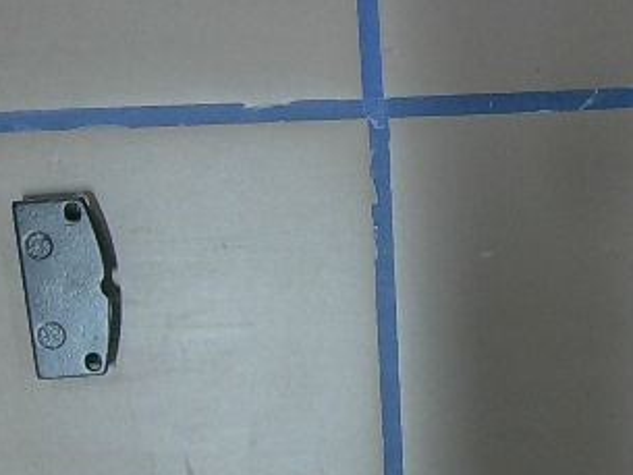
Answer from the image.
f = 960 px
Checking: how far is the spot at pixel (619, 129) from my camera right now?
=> about 45.8cm
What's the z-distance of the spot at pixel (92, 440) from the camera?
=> about 51.0cm
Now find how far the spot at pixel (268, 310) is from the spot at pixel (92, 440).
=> about 11.5cm
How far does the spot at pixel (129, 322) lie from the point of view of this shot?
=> about 49.8cm
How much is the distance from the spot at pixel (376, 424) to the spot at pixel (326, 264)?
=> about 8.7cm
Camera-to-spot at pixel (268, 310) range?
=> about 49.0cm
